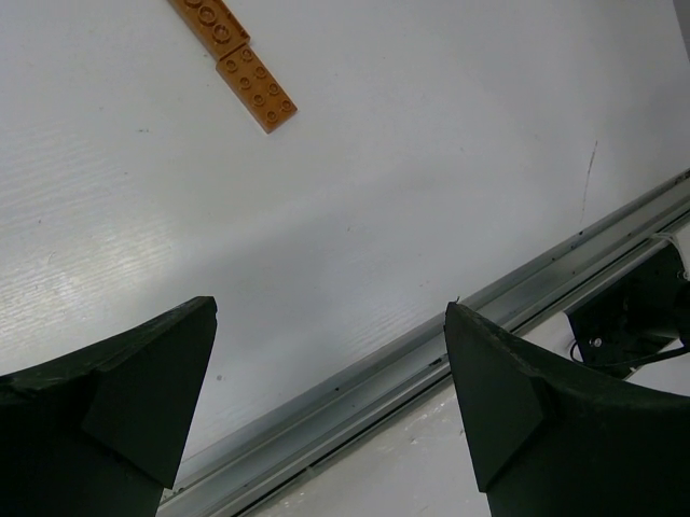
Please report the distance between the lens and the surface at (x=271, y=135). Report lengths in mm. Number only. 345
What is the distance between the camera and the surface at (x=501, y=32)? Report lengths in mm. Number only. 438
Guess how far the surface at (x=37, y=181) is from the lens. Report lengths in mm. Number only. 284
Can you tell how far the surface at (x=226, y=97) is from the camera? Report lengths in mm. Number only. 333
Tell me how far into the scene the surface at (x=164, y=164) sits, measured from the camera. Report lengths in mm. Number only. 315
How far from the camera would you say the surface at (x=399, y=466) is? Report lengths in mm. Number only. 381
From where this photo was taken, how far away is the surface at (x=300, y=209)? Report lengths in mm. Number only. 354
